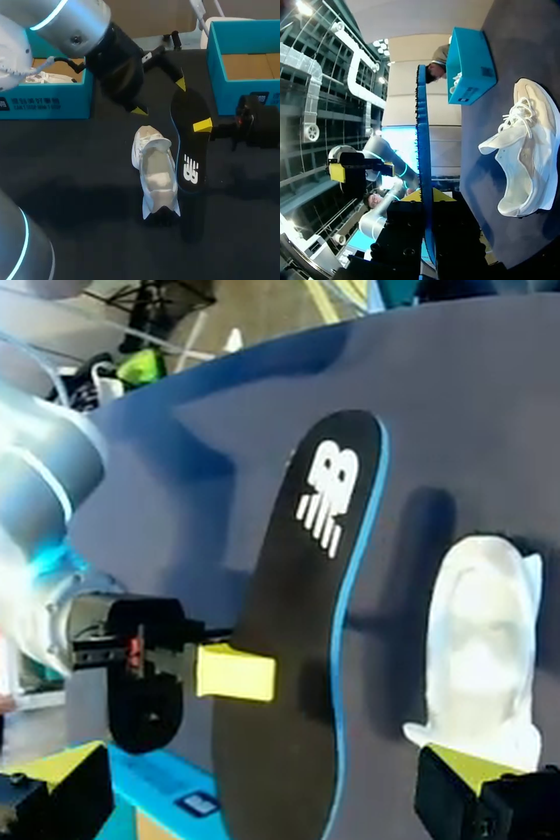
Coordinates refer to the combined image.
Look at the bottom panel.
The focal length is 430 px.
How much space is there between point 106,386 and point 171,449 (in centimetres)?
103.0

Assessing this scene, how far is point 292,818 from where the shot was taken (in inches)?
7.39

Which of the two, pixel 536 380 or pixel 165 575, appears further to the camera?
pixel 165 575

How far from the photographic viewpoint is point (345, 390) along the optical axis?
1.590 ft

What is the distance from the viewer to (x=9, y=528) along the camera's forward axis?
1.074 feet

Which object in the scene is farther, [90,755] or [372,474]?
[372,474]

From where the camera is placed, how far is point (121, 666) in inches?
9.91

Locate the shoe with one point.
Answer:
[483,642]

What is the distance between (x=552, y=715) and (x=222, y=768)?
1.014 ft

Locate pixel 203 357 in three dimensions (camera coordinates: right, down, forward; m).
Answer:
(-0.340, -0.932, 1.798)

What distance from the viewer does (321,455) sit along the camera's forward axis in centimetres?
21.6

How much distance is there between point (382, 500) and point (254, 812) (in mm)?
342

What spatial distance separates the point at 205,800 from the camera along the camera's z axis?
0.511 metres

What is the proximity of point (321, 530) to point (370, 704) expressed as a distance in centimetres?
30.7

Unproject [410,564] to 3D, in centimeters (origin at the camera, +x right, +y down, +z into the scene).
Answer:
(13.5, 0.4, 42.9)

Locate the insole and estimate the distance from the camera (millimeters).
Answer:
(309,642), 196 millimeters

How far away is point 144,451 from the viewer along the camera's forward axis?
2.367 feet

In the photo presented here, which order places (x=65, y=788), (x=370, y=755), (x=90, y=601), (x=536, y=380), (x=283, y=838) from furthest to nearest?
(x=370, y=755), (x=536, y=380), (x=90, y=601), (x=283, y=838), (x=65, y=788)

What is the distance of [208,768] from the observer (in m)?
0.591
